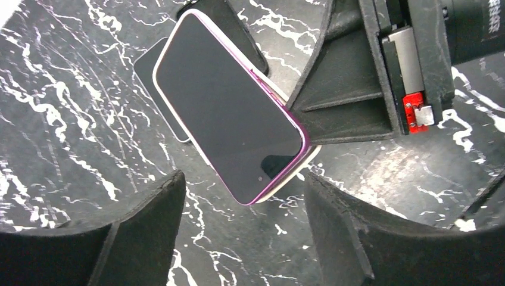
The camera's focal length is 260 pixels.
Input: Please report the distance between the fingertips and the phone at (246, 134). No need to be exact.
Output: Close to 0.04 m.
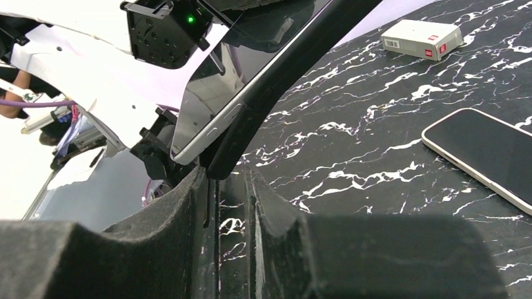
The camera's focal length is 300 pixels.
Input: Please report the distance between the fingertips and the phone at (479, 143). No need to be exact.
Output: Close to 0.35 m.
